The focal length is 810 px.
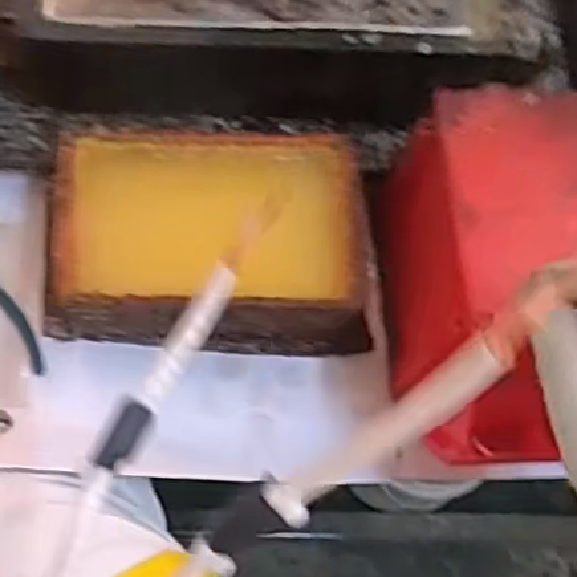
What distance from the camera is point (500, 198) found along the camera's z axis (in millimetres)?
537

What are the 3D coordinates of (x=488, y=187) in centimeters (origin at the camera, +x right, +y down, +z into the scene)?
(11.7, -5.6, 53.9)

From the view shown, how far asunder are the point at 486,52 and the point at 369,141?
99 millimetres

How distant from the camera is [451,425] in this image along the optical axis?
49.1 centimetres

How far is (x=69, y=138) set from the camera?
56.0 cm

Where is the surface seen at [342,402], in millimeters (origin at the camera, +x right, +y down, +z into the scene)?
(36, 81, 573)

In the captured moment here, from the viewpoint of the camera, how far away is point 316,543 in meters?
1.26

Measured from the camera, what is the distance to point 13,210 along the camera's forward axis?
1.956ft

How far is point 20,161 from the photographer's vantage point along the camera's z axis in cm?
61.2

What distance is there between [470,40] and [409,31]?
0.141 feet

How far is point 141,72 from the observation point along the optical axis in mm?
651

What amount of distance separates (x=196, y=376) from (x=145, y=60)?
25.2 centimetres

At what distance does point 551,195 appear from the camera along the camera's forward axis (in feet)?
1.78

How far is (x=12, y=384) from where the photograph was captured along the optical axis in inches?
20.92

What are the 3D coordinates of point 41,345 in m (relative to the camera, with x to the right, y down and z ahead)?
(-0.171, 0.039, 0.548)
